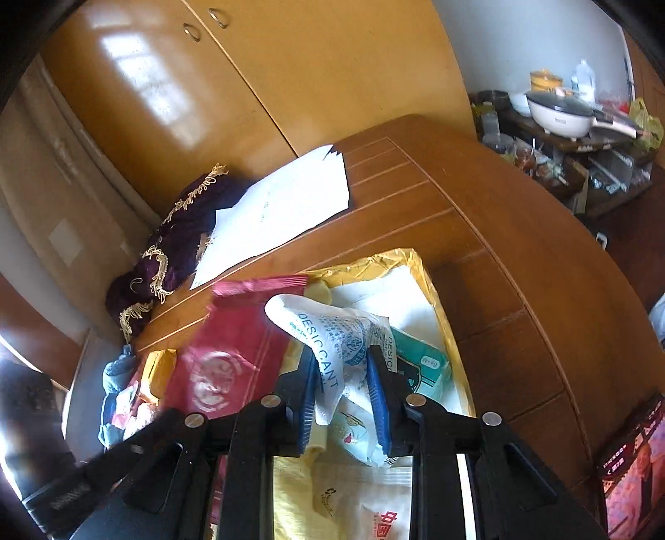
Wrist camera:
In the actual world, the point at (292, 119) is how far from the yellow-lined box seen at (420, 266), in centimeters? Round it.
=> 47 centimeters
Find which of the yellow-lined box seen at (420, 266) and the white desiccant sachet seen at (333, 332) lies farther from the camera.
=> the yellow-lined box
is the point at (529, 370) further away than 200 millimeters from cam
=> no
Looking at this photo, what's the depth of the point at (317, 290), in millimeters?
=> 192 millimeters
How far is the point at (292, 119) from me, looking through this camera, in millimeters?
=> 449 millimeters
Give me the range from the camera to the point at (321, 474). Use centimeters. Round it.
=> 13 centimeters
